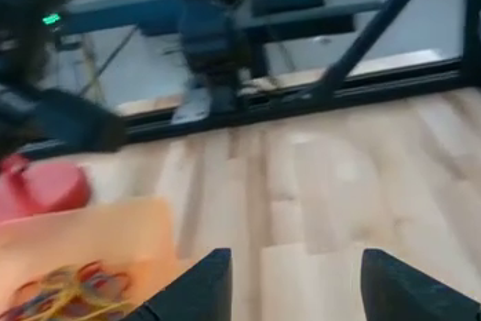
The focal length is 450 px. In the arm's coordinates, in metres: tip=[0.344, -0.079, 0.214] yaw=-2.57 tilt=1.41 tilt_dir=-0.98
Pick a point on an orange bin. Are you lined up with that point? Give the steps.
Orange bin: at (117, 233)
Spot straight below the gripper: below the image
Gap right in the image ≈ -0.169 m
Gap up in the image ≈ 0.271 m
Image right, in the arm's axes = (cos(yaw), sin(yaw)) = (cos(-2.57), sin(-2.57)) = (-0.841, -0.541)
Image up, in the arm's axes = (-sin(yaw), cos(yaw)) = (0.541, -0.841)
Move = gap right * image right + gap up * image up = -0.169 * (-0.841, -0.541) + 0.271 * (0.541, -0.841) = (0.289, -0.136) m
Target = tip + move = (0.344, -0.079) + (0.289, -0.136) = (0.633, -0.215) m
Distance to move = sqrt(0.289^2 + (-0.136)^2) = 0.319 m
Lined up (within 0.02 m)? 0.319 >= 0.02, so no
